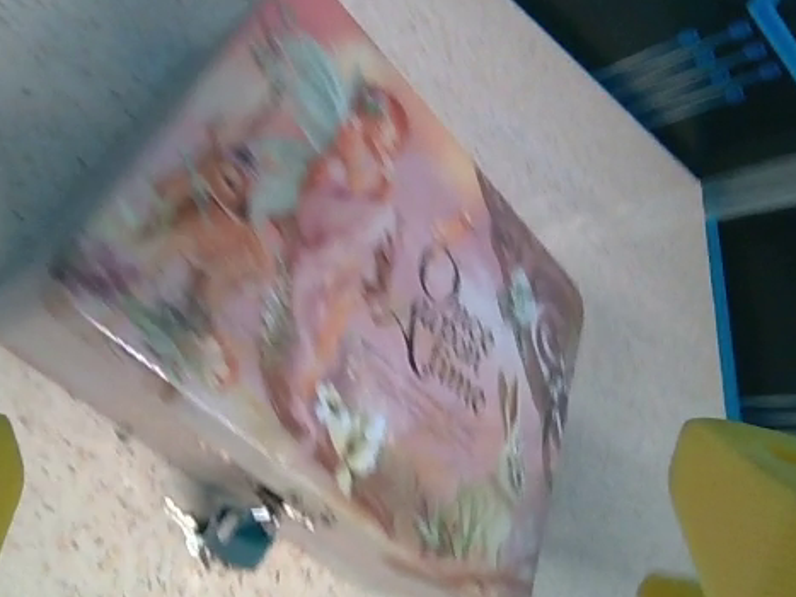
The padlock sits 0.194 m from the gripper's fingertips.
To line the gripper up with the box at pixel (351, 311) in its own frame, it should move 0.003 m to the right and 0.077 m down.
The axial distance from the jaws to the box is 0.140 m.
